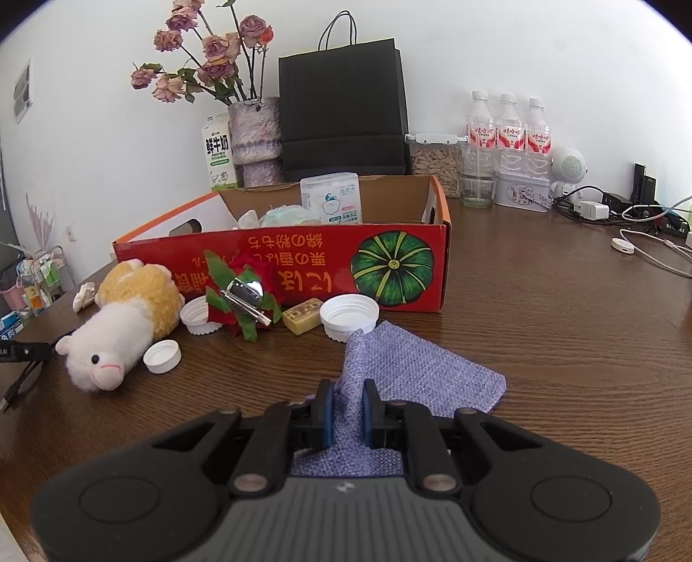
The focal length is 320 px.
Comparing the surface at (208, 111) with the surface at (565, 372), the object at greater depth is the surface at (208, 111).
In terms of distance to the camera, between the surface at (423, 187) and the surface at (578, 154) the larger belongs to the surface at (578, 154).
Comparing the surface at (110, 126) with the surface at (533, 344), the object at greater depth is the surface at (110, 126).
